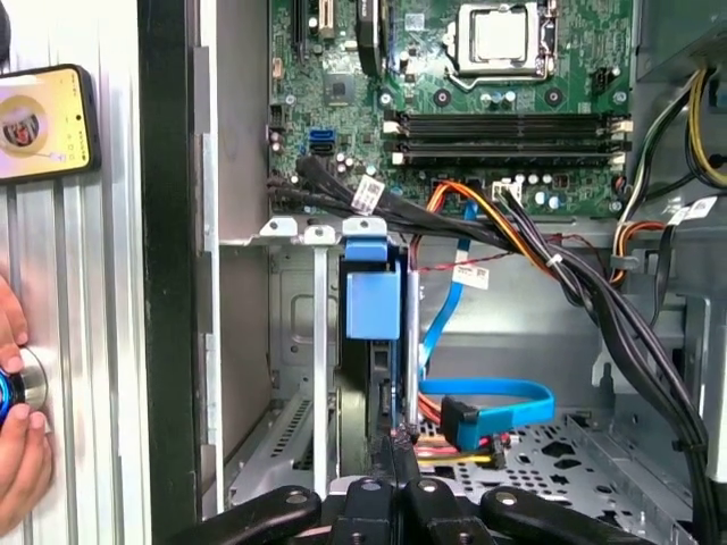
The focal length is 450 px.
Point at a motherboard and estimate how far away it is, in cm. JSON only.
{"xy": [501, 97], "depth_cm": 30.2}
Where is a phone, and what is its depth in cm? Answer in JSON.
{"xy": [49, 119], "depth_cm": 33.1}
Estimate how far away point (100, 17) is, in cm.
33.6
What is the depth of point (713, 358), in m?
0.172
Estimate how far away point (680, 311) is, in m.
0.311
